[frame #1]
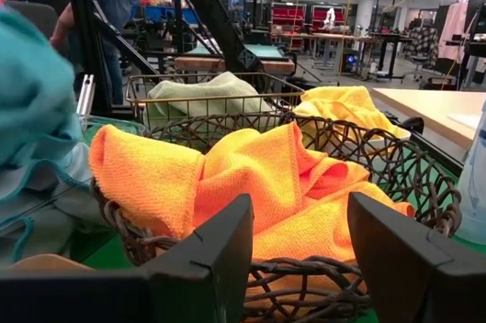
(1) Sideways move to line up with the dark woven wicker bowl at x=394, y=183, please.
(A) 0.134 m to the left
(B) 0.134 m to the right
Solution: B
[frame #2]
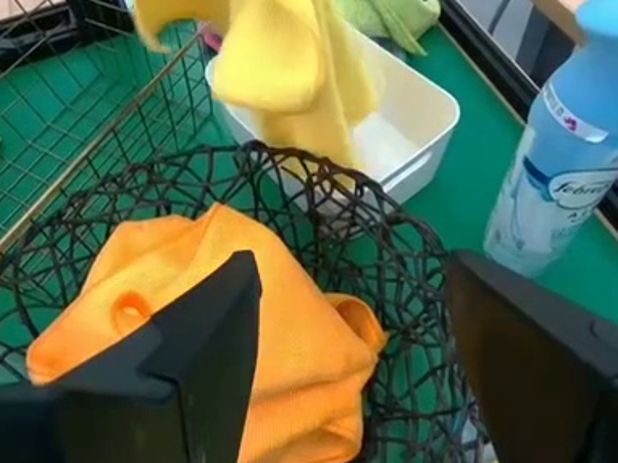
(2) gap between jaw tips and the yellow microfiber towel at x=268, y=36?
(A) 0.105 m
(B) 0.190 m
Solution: B
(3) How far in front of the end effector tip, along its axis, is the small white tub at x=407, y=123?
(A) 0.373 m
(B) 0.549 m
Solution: A
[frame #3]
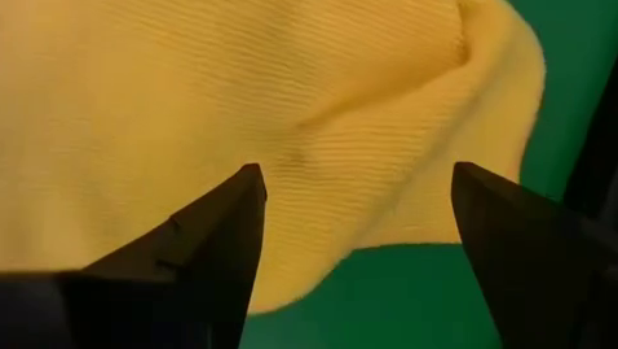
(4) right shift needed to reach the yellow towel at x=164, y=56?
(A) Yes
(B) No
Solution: B
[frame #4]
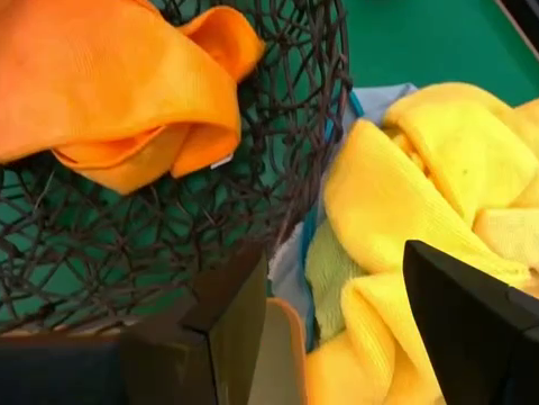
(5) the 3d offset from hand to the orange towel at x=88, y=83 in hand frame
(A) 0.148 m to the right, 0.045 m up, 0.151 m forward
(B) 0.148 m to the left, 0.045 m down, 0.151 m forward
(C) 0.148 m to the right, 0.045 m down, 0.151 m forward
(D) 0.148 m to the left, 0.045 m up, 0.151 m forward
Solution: D
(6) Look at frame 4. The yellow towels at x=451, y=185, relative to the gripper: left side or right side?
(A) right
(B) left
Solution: A
